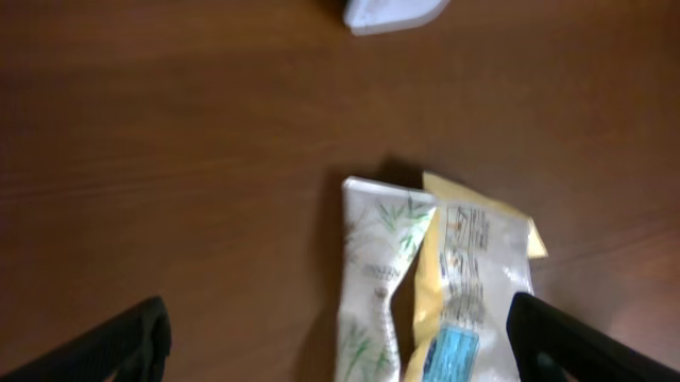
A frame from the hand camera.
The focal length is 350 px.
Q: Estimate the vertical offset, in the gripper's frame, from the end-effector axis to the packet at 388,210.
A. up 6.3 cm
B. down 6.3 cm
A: B. down 6.3 cm
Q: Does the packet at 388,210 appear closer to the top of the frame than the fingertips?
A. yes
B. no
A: A. yes
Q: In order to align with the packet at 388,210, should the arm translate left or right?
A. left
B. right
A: B. right
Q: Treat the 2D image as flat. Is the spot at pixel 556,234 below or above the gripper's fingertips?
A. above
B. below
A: A. above
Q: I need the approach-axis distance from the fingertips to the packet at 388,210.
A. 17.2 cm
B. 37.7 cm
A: A. 17.2 cm
